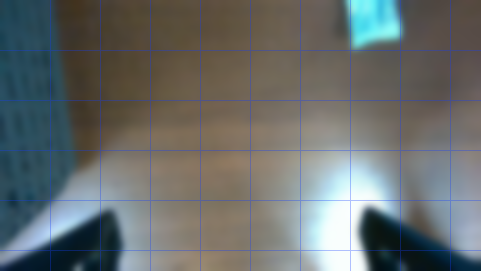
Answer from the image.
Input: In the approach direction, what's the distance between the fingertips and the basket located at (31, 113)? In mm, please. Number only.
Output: 181
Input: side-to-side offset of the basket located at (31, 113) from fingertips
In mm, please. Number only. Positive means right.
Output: -234
